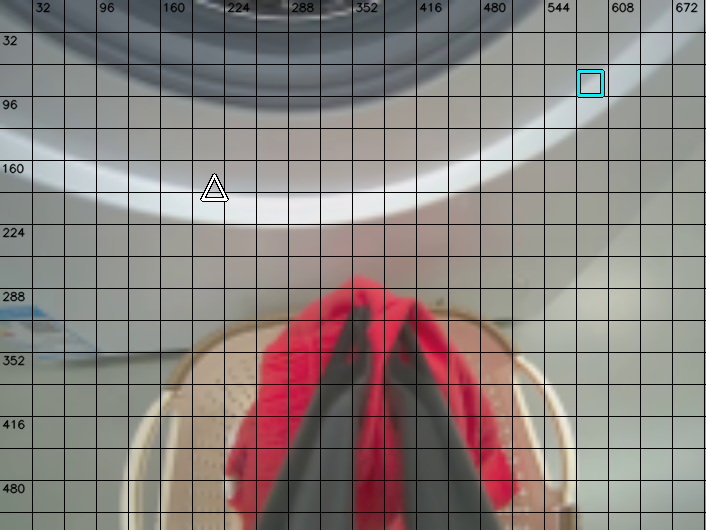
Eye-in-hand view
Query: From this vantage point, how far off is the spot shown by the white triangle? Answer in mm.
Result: 249 millimeters.
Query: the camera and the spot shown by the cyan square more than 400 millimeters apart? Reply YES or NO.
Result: NO.
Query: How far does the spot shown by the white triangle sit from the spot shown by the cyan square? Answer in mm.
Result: 247 millimeters.
